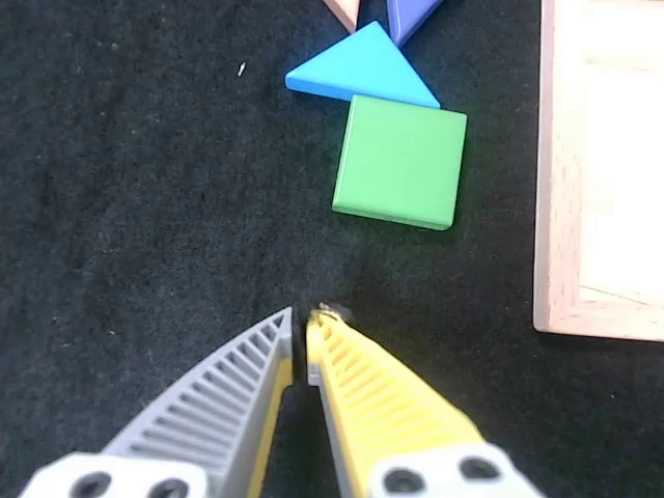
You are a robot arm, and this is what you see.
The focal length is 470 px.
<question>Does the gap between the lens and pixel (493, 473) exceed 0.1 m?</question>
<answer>No.</answer>
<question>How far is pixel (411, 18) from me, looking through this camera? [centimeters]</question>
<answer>14.0 cm.</answer>
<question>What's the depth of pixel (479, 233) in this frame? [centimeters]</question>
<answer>14.2 cm.</answer>
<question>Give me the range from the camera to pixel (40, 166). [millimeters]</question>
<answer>141 mm.</answer>
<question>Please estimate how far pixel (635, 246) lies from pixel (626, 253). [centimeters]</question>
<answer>0.4 cm.</answer>
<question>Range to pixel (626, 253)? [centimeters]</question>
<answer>14.1 cm.</answer>
